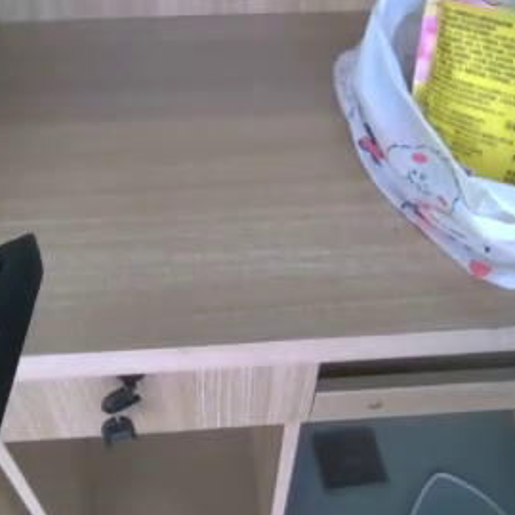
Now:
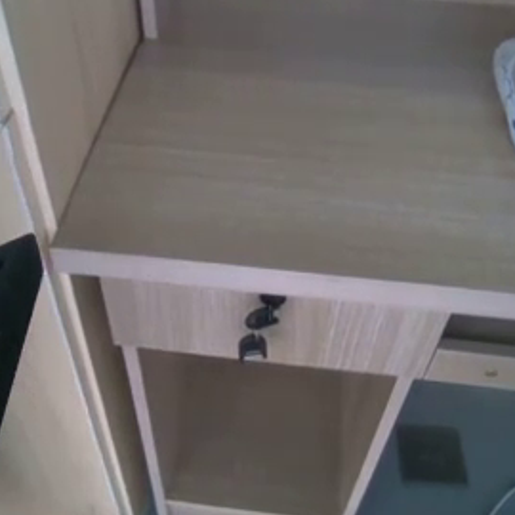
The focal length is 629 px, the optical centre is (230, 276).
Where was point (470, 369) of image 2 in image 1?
[354, 404]
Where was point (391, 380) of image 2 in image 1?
[279, 428]
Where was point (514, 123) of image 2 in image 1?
[359, 142]
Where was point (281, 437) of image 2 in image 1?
[194, 476]
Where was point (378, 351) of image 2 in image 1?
[256, 405]
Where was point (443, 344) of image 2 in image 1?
[322, 387]
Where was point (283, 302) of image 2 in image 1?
[141, 378]
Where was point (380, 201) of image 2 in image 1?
[231, 249]
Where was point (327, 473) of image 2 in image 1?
[246, 506]
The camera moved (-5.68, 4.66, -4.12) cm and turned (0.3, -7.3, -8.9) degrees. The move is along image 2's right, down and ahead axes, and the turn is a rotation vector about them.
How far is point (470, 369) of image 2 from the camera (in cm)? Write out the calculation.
In image 1: (354, 404)
Lens distortion: small
With the camera's turn undone = (354, 404) rotated by (-0.3, 7.3, 8.9) degrees = (417, 436)
Parallax in y = 436 − 369 = 67 px
Pixels from centre = 436 − 276 = 160 px
Depth = (focal length × move down − pixels from centre × move ahead) ÷ parallax = (629 × 4.66 − 160 × (-4.12)) ÷ 67 = (2931.14 − (-659.2)) ÷ 67 = 3590.34 ÷ 67 = 53.6 cm
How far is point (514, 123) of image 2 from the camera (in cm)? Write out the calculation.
In image 1: (359, 142)
Lens distortion: small
With the camera's turn undone = (359, 142) rotated by (-0.3, 7.3, 8.9) degrees = (465, 169)
Parallax in x = 465 − 514 = -49 px
Pixels from centre = 465 − 230 = 235 px
Depth = (focal length × move right − pixels from centre × move ahead) ÷ parallax = (629 × (-5.68) − 235 × (-4.12)) ÷ (-49) = (-3572.72 − (-968.2)) ÷ (-49) = -2604.52 ÷ (-49) = 53.2 cm
